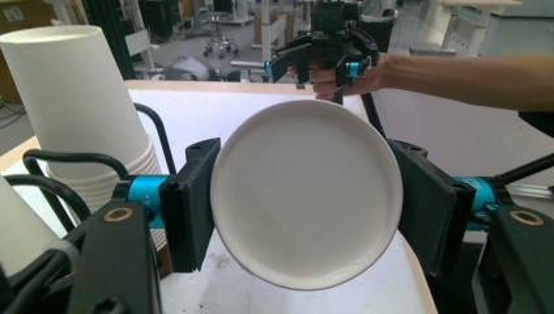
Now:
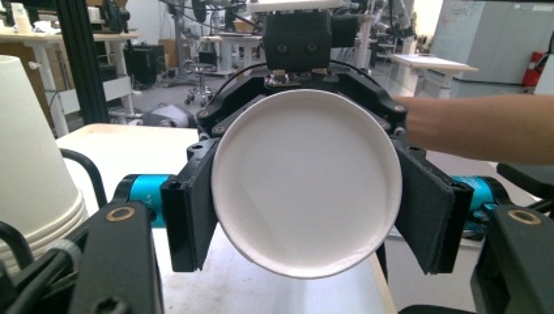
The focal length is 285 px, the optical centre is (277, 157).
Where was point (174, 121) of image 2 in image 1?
[195, 74]
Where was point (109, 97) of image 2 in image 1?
[131, 53]
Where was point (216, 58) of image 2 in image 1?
[231, 5]
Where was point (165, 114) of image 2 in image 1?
[185, 68]
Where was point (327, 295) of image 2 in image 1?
hidden
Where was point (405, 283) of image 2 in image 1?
hidden
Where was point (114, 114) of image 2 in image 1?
[136, 70]
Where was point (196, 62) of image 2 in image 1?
[211, 10]
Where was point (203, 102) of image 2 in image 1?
[221, 54]
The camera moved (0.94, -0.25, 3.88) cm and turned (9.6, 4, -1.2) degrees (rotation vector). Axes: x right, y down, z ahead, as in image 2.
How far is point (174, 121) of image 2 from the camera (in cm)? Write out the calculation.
In image 1: (195, 74)
Lens distortion: small
With the camera's turn undone = (195, 74) rotated by (-9.6, -4, 1.2) degrees = (177, 121)
Parallax in x = 177 - 174 = 3 px, too small to triangulate
Depth by eye ~ 194.4 cm
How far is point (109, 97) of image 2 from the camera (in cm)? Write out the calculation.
In image 1: (131, 53)
Lens distortion: small
With the camera's turn undone = (131, 53) rotated by (-9.6, -4, 1.2) degrees = (114, 98)
Parallax in x = 114 - 109 = 5 px, too small to triangulate
Depth by eye ~ 235.8 cm
